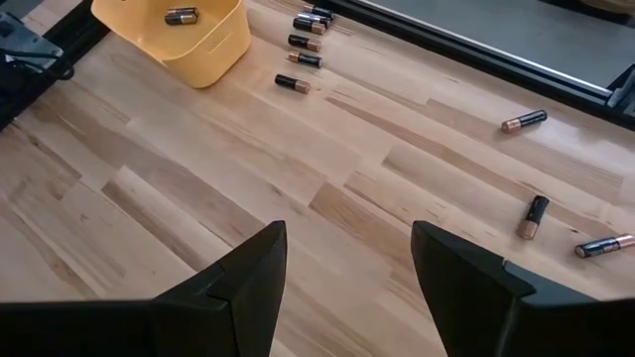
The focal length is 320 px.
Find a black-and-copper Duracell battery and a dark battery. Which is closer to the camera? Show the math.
Black-and-copper Duracell battery: pixel (528, 227), depth ≈ 33.3 cm
Dark battery: pixel (299, 41), depth ≈ 47.0 cm
Depths: 33.3 < 47.0
Closer to the camera: black-and-copper Duracell battery
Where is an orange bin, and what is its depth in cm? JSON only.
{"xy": [196, 49], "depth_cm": 39.5}
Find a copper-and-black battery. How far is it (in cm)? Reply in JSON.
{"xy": [288, 82], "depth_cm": 44.2}
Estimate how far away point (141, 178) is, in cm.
42.5
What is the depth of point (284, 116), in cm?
43.3
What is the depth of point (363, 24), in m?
0.48
